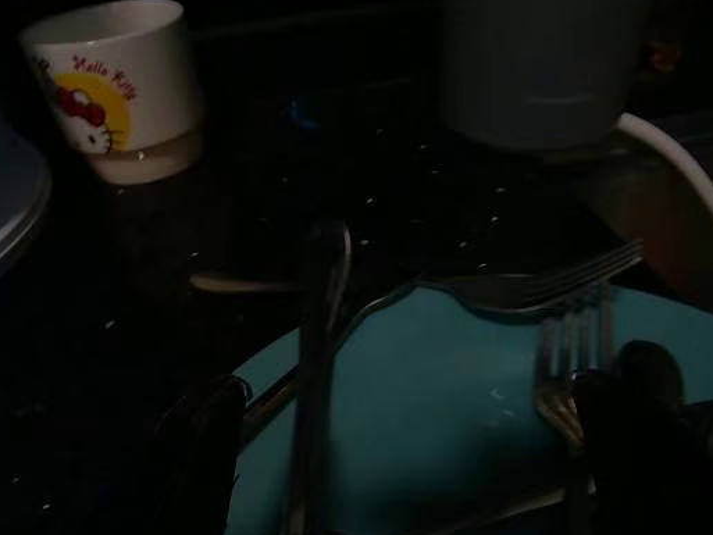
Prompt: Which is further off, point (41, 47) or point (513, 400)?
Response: Point (41, 47)

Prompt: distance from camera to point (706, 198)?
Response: 0.362 m

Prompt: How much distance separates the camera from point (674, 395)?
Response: 0.164 m

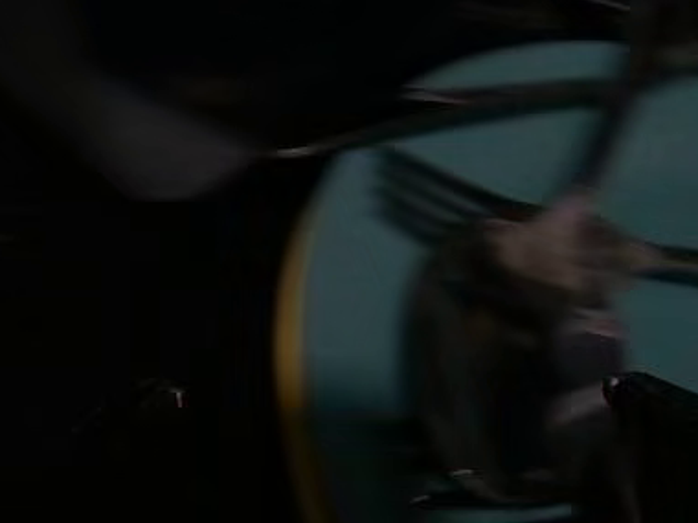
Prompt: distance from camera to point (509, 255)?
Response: 0.133 m

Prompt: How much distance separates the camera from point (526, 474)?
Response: 0.112 m

